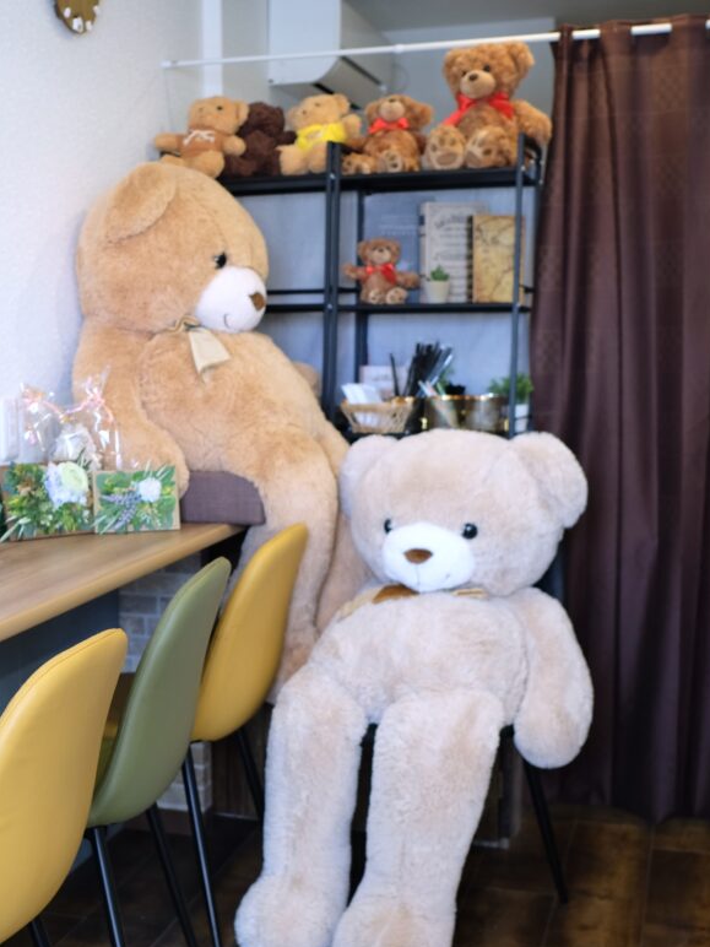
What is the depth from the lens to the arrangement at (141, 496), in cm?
324.5
